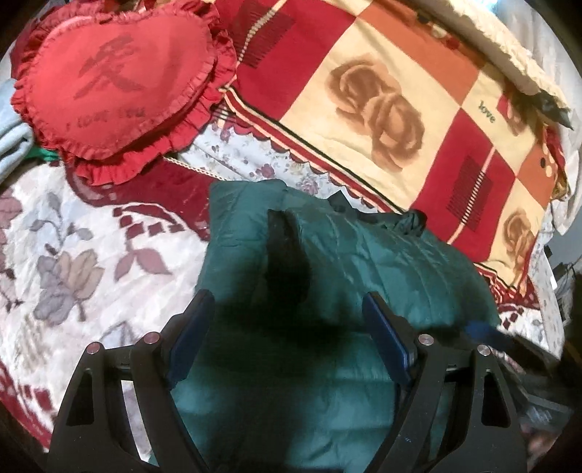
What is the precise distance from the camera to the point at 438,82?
0.889ft

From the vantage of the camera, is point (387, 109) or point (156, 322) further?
point (387, 109)

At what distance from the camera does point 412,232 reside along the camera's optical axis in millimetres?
347

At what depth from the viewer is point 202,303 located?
0.326 ft

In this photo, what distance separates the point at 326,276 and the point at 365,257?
53 millimetres

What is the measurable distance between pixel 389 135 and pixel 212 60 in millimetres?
333

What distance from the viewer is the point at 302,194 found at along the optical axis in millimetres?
332

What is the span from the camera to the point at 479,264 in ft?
1.303

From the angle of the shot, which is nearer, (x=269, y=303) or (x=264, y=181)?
(x=269, y=303)

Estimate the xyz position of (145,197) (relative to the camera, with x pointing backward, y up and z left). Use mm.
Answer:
(-290, 64, 218)

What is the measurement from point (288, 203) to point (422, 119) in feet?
0.992

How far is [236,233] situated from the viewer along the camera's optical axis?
0.218 metres

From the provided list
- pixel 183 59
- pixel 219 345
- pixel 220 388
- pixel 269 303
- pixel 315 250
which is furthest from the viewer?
pixel 183 59

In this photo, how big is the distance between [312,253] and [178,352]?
0.158 meters

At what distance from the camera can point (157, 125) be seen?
270mm

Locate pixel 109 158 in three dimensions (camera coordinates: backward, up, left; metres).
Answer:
(-0.250, 0.125, 0.278)

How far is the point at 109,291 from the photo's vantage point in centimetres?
18.6

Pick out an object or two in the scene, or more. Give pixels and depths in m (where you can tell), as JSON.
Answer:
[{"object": "dark green quilted puffer jacket", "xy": [364, 255], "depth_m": 0.228}, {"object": "red heart-shaped frilled cushion", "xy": [116, 80]}, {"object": "floral bedspread", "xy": [73, 255]}]
